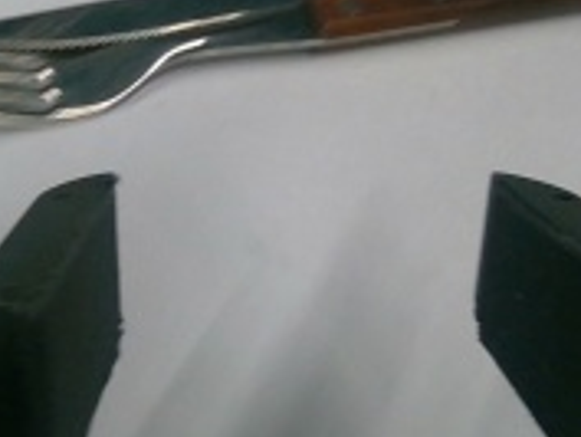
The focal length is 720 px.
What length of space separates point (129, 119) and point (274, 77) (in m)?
0.038

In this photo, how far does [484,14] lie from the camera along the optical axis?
0.197 m

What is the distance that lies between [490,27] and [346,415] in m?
0.123

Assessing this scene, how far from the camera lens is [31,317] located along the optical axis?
6.4 cm

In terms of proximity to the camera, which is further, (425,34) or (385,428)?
(425,34)

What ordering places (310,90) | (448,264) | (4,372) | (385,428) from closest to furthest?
(4,372), (385,428), (448,264), (310,90)

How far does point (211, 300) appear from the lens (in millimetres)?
139

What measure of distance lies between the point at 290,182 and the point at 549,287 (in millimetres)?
82

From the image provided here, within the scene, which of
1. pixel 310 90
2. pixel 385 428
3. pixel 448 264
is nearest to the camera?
pixel 385 428

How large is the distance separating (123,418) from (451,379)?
2.43 inches

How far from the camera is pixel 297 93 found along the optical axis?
175 mm

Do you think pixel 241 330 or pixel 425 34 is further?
pixel 425 34

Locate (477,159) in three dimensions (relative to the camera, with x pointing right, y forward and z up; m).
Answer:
(0.044, 0.173, 0.014)

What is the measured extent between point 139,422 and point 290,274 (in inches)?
1.65

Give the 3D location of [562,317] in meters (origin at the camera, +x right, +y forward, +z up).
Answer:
(0.030, 0.082, -0.011)

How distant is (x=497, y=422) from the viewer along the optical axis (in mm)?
137

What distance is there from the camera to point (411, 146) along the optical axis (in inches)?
6.77

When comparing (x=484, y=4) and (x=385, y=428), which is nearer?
(x=385, y=428)

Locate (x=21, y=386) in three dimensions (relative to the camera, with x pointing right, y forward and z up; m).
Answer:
(-0.025, 0.066, -0.016)

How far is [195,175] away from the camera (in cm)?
15.5

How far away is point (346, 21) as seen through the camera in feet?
0.583

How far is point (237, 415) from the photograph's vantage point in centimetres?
12.8

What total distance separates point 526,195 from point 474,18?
0.118 meters
